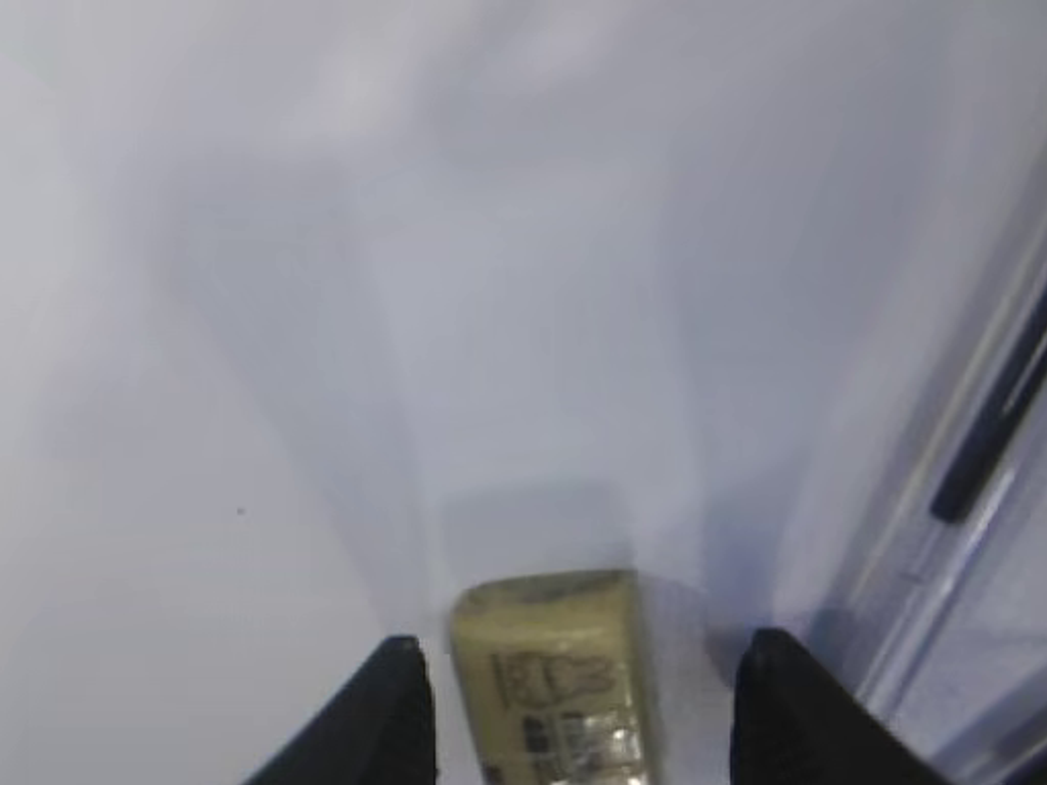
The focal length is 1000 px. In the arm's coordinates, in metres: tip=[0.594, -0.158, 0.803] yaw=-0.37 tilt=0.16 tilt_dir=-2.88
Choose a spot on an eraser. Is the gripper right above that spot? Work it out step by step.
Eraser: pixel (557, 702)
Going straight down, the gripper lands at: (575, 662)
Error right in the picture ≈ -0.002 m
Error up in the picture ≈ -0.003 m
Picture right, in the arm's axes = (cos(yaw), sin(yaw)) = (cos(-0.37), sin(-0.37)) = (0.932, -0.362)
Picture up, in the arm's axes = (-sin(yaw), cos(yaw)) = (0.362, 0.932)
Move = error right · picture right + error up · picture up = -0.002 · (0.932, -0.362) + (-0.003) · (0.362, 0.932) = (-0.003, -0.002) m
Goal = tip + move = (0.594, -0.158) + (-0.003, -0.002) = (0.591, -0.160) m
Length of the move = √((-0.003)² + (-0.002)²) = 0.004 m
Lined up (within 0.02 m)? 0.004 < 0.02, so yes
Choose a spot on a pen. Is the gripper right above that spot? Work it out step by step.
Pen: pixel (1041, 391)
Going straight down, the gripper lands at: (575, 662)
Error right in the picture ≈ 0.049 m
Error up in the picture ≈ 0.034 m
Picture right, in the arm's axes = (cos(yaw), sin(yaw)) = (cos(-0.37), sin(-0.37)) = (0.932, -0.362)
Picture up, in the arm's axes = (-sin(yaw), cos(yaw)) = (0.362, 0.932)
Move = error right · picture right + error up · picture up = 0.049 · (0.932, -0.362) + 0.034 · (0.362, 0.932) = (0.058, 0.014) m
Goal = tip + move = (0.594, -0.158) + (0.058, 0.014) = (0.652, -0.144) m
Length of the move = √(0.058² + 0.014²) = 0.060 m
Lined up (within 0.02 m)? 0.060 ≥ 0.02, so no
